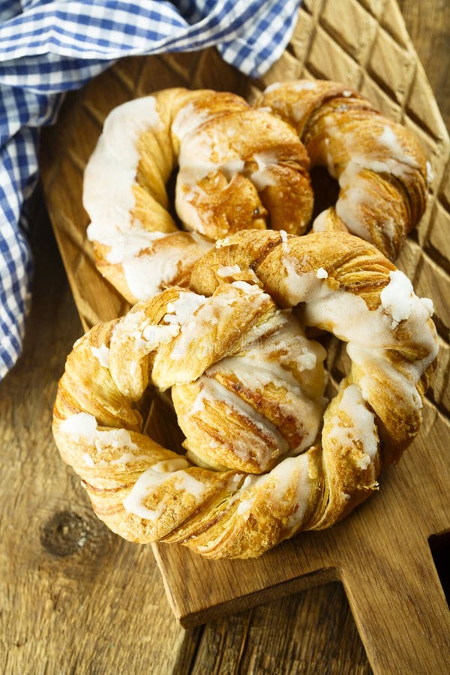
Let me know the depth of the glazed pretzel pastry at x=248, y=395. Answer: ~15.6 inches.
Let me know the depth of pixel x=418, y=247. Answer: ~17.9 inches.
Let me know the depth of pixel x=116, y=426. Answer: ~16.5 inches.
Let me know the depth of pixel x=205, y=375. Answer: ~15.8 inches.
